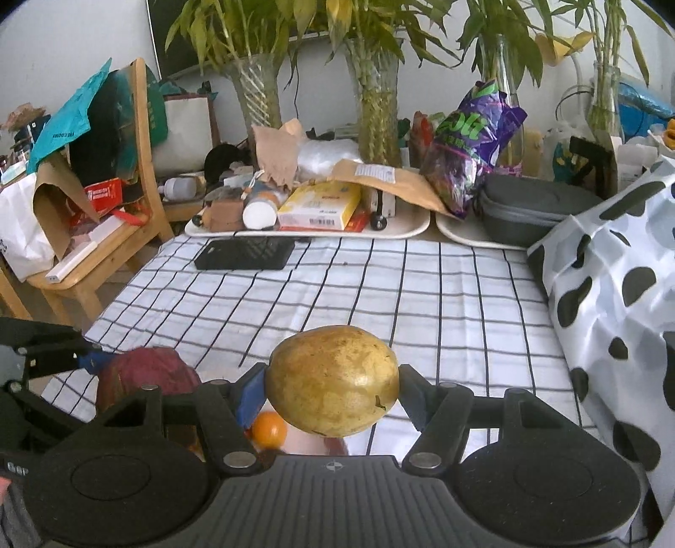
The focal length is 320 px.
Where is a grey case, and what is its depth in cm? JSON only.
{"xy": [536, 211], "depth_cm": 32.6}
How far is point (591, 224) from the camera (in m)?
0.262
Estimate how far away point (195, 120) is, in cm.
87.7
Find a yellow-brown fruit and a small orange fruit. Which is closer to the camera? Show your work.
Yellow-brown fruit: pixel (333, 380), depth ≈ 11.3 cm
Small orange fruit: pixel (268, 430), depth ≈ 21.2 cm
Compare the depths: 11.3 < 21.2
Closer: yellow-brown fruit
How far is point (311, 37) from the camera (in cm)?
79.4
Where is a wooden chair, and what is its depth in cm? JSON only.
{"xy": [152, 185], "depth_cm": 79.9}
